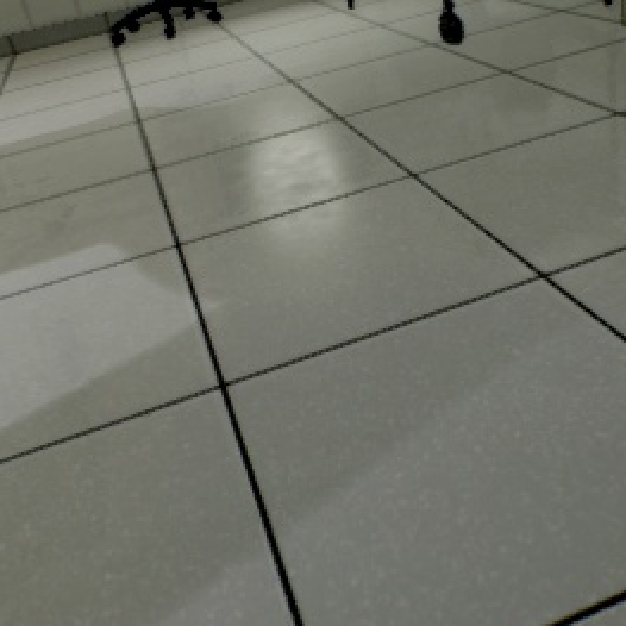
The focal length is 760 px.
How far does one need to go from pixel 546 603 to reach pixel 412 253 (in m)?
0.68

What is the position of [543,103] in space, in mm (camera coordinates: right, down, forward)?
(561, -514, 1780)

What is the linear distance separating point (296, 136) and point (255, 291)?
2.52 ft

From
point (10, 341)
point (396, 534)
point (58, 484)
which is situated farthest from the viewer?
point (10, 341)

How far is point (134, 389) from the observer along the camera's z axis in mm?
1106

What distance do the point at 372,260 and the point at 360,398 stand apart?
1.18ft

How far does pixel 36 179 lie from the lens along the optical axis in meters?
2.02

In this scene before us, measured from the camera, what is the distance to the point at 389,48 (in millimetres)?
2537

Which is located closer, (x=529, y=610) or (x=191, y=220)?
(x=529, y=610)

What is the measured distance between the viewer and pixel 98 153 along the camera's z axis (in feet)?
6.96

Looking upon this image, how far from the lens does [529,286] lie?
1.12 m

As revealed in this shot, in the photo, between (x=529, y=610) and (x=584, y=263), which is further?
(x=584, y=263)

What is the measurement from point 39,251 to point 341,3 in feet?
7.90

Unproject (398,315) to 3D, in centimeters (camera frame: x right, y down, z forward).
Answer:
(13, 0, 113)

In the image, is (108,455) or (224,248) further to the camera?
(224,248)

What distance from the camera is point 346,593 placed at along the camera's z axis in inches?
29.6

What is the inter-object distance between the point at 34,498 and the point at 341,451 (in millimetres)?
373

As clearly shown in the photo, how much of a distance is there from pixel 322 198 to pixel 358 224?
17cm

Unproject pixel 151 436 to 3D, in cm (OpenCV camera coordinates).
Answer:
(-21, 15, 101)

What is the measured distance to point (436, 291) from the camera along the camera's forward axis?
116cm

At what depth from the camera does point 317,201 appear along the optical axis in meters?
1.54

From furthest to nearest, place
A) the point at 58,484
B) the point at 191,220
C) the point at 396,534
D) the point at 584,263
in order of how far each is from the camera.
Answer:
the point at 191,220 → the point at 584,263 → the point at 58,484 → the point at 396,534

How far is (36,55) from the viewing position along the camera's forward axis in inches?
148
